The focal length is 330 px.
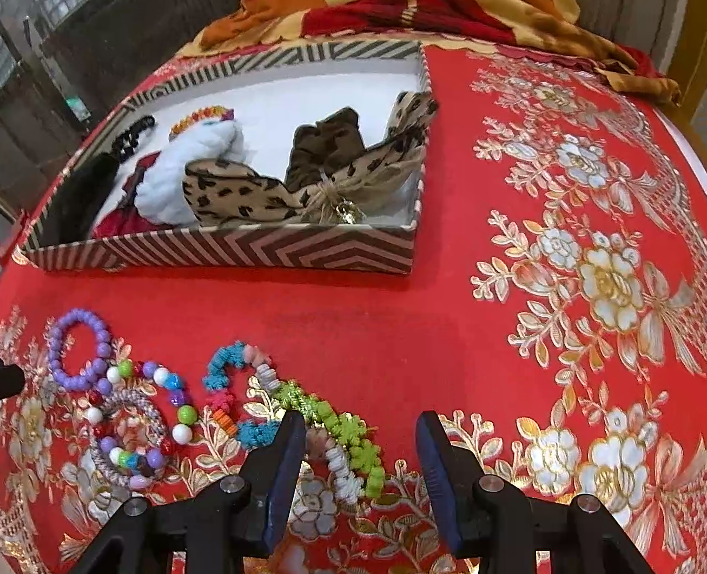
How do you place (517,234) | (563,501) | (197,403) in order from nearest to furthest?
(563,501) → (197,403) → (517,234)

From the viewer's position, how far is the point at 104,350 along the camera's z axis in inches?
6.11

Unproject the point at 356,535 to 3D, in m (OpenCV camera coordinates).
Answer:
(0.001, 0.099, 0.107)

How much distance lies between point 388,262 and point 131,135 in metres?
0.332

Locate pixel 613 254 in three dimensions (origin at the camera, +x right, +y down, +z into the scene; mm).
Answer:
(156, -26, 156)

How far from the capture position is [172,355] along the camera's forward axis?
0.156 metres

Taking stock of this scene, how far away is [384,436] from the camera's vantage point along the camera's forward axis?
12.7cm

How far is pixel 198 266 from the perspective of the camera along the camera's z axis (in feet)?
0.593

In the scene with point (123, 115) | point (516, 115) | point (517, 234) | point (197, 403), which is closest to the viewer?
point (197, 403)

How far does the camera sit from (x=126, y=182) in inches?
9.08

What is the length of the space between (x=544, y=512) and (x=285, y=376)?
11.7cm

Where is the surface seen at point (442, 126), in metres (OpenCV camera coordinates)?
(0.064, -0.121, 0.222)

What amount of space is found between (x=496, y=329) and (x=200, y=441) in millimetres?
149

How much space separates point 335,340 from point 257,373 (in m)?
0.038

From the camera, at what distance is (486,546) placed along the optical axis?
55 millimetres

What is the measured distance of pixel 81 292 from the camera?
7.53 inches

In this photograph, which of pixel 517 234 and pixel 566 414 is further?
pixel 517 234

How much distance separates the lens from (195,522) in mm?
54

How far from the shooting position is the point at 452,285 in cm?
15.8

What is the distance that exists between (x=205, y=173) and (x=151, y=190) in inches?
2.47

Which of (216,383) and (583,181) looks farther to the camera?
(583,181)

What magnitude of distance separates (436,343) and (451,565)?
0.324ft

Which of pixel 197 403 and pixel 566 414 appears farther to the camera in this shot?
pixel 197 403
